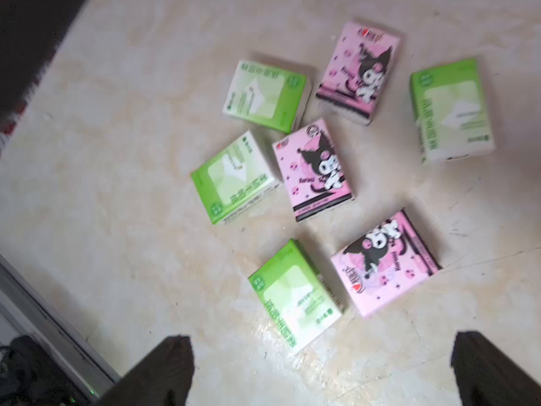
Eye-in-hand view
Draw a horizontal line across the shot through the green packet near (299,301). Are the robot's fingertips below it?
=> yes
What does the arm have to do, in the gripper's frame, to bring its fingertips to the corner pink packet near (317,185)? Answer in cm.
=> left 0.1, down 3.1, forward 17.7
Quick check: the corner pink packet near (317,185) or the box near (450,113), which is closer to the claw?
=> corner pink packet
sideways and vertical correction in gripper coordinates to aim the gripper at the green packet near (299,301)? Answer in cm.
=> left 1.6, down 10.7
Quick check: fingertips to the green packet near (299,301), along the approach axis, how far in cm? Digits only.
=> 12.7
